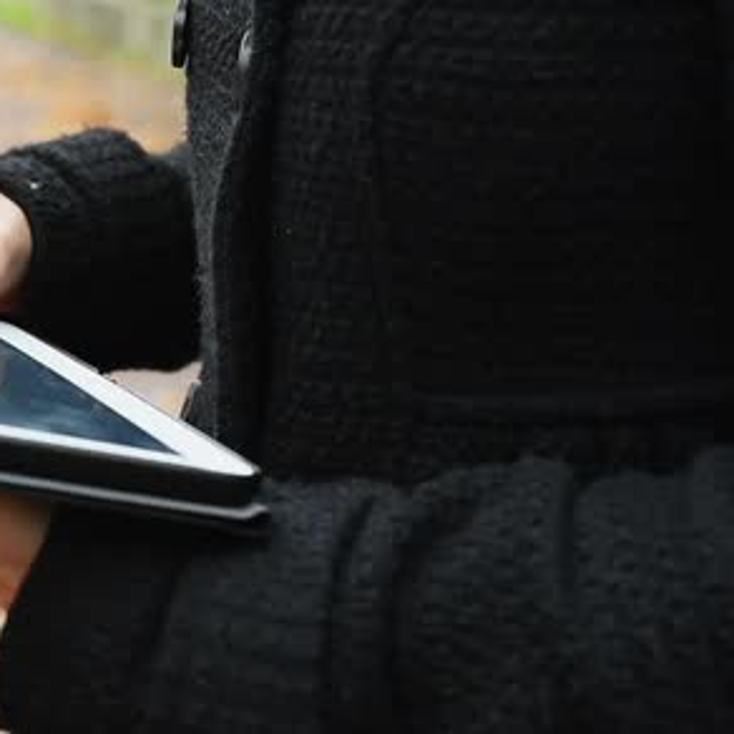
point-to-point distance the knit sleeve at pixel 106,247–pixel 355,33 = 277 millimetres
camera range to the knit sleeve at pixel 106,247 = 1165 millimetres
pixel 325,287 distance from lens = 918 millimetres
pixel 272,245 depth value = 941 millimetres
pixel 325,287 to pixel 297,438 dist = 52 millimetres
